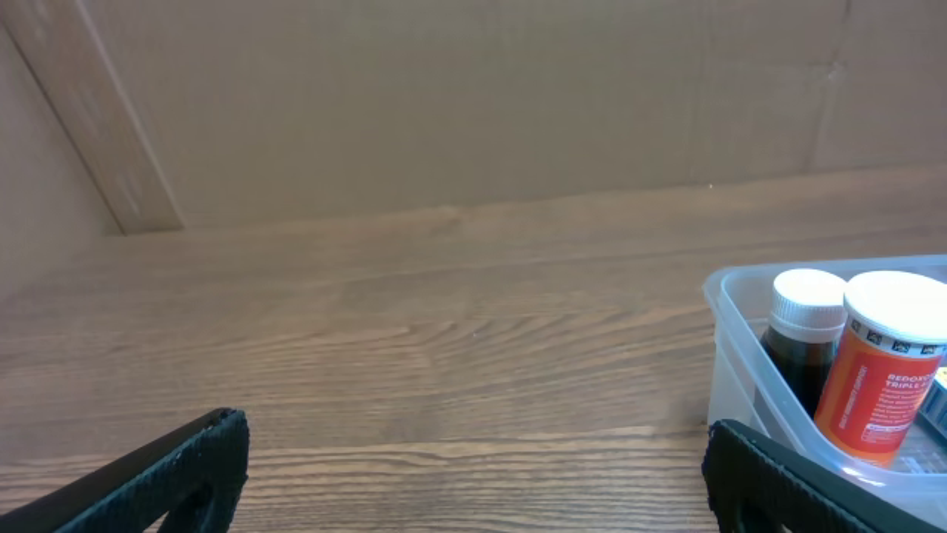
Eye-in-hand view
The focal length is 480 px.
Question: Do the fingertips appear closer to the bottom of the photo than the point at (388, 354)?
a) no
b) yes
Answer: b

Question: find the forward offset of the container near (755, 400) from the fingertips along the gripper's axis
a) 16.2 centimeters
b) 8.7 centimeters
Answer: b

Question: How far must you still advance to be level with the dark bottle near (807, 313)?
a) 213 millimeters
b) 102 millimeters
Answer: b

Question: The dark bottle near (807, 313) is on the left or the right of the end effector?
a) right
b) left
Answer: a

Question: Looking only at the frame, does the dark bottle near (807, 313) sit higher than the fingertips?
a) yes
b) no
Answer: a

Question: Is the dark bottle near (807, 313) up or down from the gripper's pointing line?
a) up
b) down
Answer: b

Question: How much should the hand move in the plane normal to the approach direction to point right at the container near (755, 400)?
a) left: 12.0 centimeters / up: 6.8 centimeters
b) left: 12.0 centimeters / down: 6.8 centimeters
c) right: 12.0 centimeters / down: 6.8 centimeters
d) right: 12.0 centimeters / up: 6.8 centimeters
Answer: c

